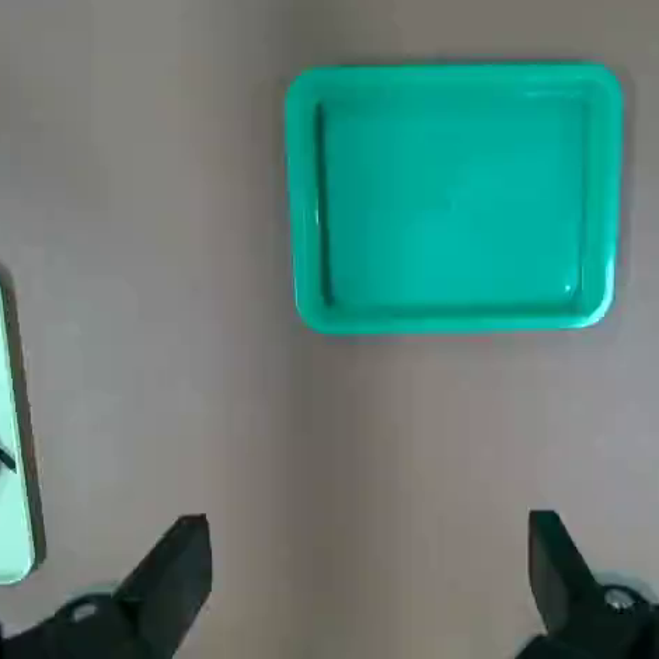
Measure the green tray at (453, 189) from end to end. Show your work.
True size: about 34.0 cm
Edges: (290, 200), (619, 196)
Size in pixels = sqrt((619 - 290)^2 + (200 - 196)^2) = 329 px
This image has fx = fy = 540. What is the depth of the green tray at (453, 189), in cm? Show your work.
Depth = focal length * true size / size in pixels = 540 * 34.0 / 329 = 55.8 cm
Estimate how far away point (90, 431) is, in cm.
61.7
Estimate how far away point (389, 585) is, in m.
0.66
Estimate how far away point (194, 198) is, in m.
0.57
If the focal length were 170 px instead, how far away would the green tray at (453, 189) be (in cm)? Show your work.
Depth = focal length * true size / size in pixels = 170 * 34.0 / 329 = 17.6 cm
